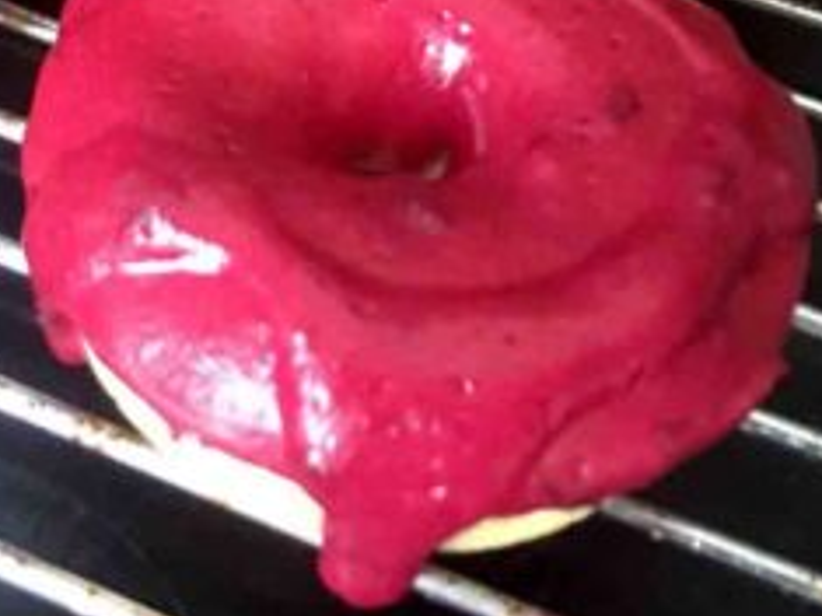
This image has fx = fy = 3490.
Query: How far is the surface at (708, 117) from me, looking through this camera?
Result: around 13.9 inches
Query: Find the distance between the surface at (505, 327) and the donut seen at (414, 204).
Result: around 0.6 inches
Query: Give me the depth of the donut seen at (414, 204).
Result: around 13.4 inches
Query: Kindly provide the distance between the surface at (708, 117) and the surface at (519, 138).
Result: around 0.8 inches
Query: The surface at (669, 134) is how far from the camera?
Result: around 13.8 inches
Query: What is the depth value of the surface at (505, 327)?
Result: around 13.0 inches
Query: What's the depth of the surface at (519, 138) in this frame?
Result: around 13.9 inches
